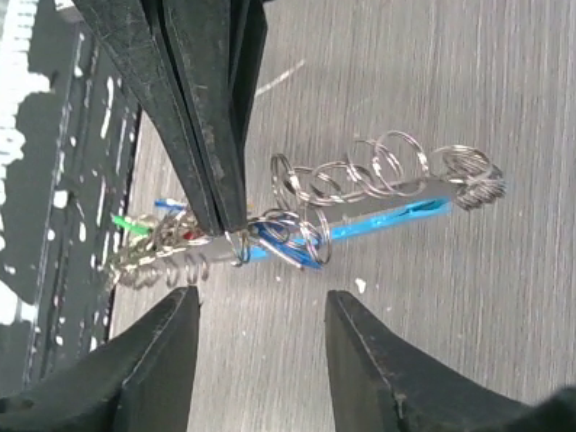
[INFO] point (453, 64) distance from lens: 45.2 centimeters
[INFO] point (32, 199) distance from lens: 46.2 centimeters
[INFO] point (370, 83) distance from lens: 45.5 centimeters
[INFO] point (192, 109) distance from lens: 16.0 centimeters
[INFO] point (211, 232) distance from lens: 18.1 centimeters
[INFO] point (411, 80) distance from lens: 45.3 centimeters
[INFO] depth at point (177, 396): 11.8 centimeters
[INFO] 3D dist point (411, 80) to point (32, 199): 32.0 centimeters
